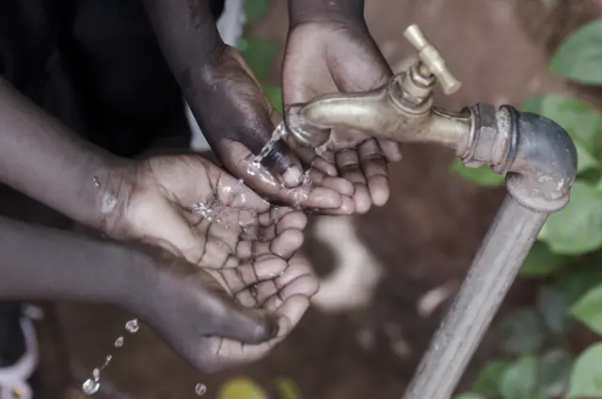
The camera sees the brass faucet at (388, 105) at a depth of 45.5cm.
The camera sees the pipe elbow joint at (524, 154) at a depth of 45.9cm.
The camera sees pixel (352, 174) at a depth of 55.7cm.
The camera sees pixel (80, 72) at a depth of 61.1cm.
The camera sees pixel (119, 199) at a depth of 52.1cm.
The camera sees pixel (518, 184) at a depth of 47.3cm.
